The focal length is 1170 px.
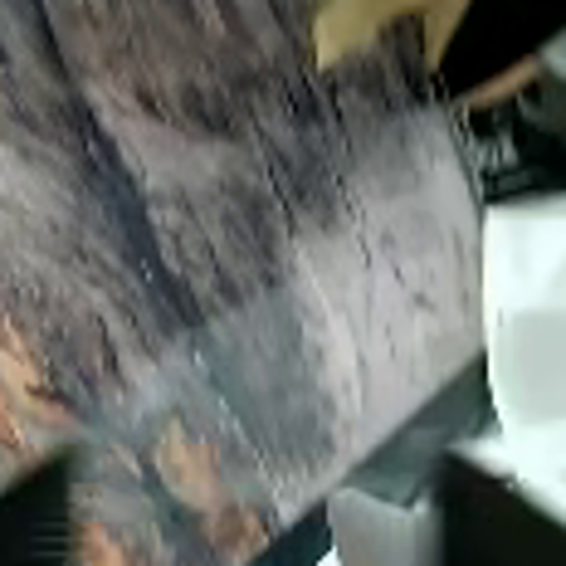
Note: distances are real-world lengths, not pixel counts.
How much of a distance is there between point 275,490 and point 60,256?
0.22 meters

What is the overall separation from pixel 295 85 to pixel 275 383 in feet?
0.87

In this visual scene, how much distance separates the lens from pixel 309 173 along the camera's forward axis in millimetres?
931

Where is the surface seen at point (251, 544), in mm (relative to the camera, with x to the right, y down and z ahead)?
(-20, 168, 748)

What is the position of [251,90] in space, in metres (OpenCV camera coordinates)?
(-0.024, -0.148, 0.900)

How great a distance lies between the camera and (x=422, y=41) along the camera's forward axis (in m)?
1.16

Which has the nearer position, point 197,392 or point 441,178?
point 197,392

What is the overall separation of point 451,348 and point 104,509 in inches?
17.55

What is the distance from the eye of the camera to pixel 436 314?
3.359ft

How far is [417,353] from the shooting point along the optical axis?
0.98 meters

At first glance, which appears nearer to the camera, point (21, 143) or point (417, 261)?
point (21, 143)

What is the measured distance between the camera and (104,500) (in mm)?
664

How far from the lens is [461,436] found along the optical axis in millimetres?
994

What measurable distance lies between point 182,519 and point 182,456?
40 millimetres

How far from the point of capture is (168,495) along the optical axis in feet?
2.31

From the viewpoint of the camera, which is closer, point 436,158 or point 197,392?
point 197,392

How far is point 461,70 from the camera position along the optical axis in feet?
4.04

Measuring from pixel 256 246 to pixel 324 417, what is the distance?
0.13m

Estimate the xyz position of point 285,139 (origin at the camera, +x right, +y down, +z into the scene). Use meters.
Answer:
(0.002, -0.112, 0.917)

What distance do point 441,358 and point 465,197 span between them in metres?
0.20

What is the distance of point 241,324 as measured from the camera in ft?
2.65
